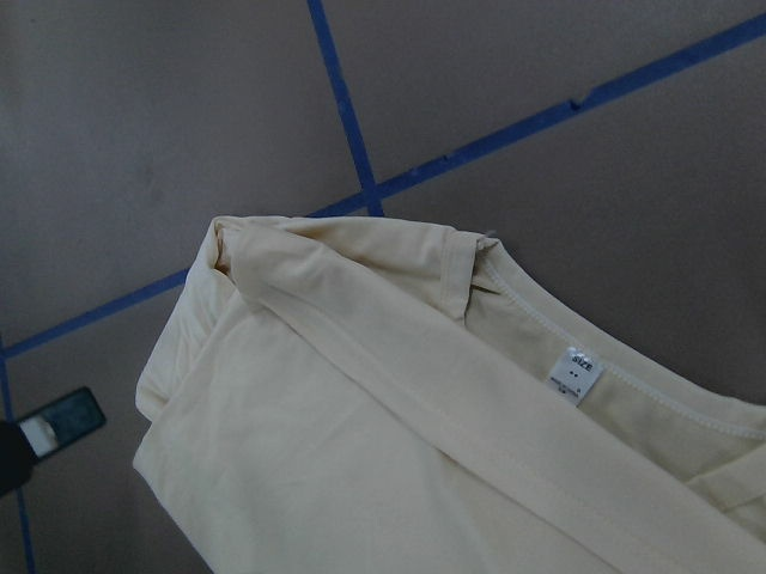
### Let me know the depth of the label. Measure in mm.
285 millimeters.

### Does the label measure wider than 10 millimeters across? Reply YES or NO.
YES.

